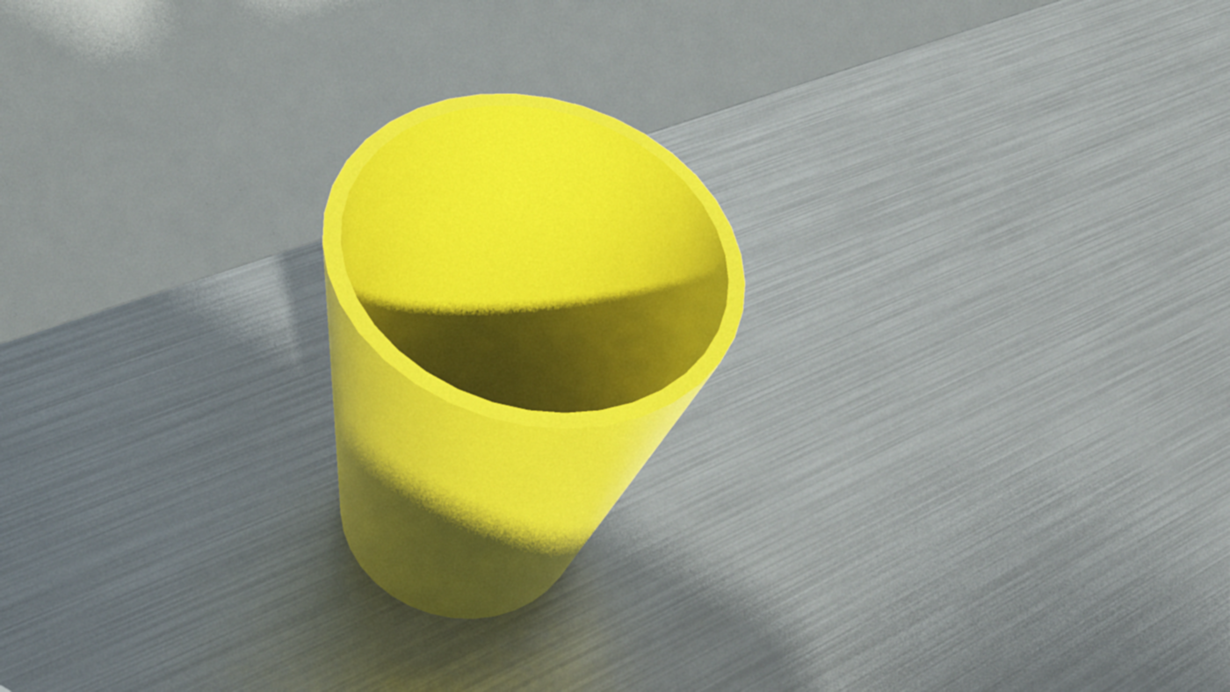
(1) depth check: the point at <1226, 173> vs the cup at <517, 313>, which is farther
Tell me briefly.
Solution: The point at <1226, 173>.
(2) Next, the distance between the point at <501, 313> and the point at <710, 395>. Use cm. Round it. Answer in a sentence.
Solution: My estimate is 7 centimeters.
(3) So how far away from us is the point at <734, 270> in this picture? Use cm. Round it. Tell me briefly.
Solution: Approximately 29 centimeters.
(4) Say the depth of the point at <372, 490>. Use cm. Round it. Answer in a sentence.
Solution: It's 30 centimeters away.
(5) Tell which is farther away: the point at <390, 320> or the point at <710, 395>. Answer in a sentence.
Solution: I think the point at <710, 395>.
